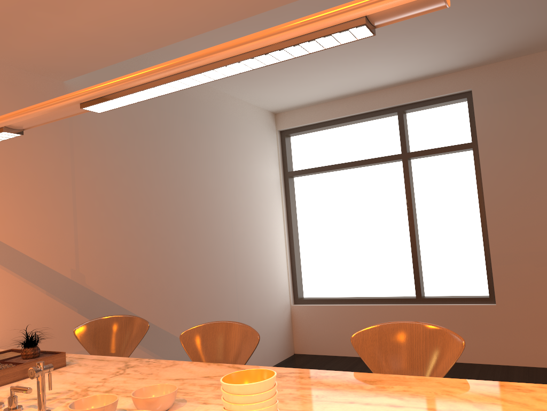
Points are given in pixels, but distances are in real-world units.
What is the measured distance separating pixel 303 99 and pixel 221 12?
10.2 ft

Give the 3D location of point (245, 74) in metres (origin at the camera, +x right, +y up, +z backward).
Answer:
(-0.26, 1.25, -4.53)

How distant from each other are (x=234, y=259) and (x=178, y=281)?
35.3 inches

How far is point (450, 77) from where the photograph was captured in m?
4.99

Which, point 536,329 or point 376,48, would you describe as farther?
point 536,329

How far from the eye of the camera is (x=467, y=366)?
15.5ft

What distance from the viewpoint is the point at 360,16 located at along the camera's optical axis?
100 cm

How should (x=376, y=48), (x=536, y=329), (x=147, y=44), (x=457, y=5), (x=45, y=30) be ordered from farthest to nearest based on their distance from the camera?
(x=536, y=329)
(x=376, y=48)
(x=457, y=5)
(x=147, y=44)
(x=45, y=30)

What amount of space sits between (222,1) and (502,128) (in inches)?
137

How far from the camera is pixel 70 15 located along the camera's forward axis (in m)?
2.37

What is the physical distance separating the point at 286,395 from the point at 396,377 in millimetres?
375

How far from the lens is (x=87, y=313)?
127 inches

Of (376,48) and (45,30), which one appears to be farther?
(376,48)

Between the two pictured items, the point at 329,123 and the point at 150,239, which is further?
the point at 329,123

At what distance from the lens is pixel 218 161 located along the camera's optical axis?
480 cm

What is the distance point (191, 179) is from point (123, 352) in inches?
81.9

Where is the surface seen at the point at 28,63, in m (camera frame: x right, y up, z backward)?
(-1.51, 0.87, -2.92)

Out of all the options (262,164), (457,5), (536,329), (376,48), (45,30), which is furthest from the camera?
(262,164)

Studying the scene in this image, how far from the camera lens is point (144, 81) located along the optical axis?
4.20ft

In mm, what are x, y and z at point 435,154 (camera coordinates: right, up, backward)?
(1753, 553, -5138)

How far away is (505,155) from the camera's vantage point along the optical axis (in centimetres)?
470

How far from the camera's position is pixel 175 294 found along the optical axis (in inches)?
158

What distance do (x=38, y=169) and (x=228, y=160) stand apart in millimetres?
2216
